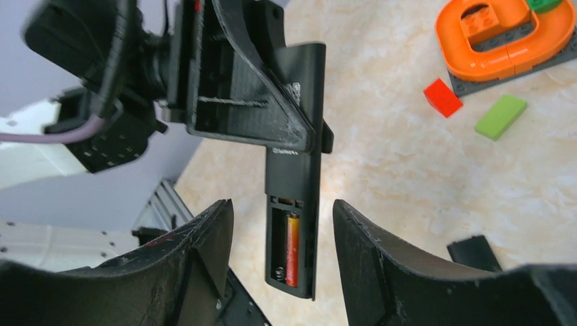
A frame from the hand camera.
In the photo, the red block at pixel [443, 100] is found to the right of the gripper.
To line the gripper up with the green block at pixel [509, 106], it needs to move 25.4 centimetres right.
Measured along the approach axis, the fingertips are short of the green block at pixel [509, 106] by 18.0 centimetres.
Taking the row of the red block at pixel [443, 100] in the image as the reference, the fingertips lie below it.
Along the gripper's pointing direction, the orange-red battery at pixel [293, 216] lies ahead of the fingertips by 0.9 centimetres.
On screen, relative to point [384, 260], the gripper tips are higher.
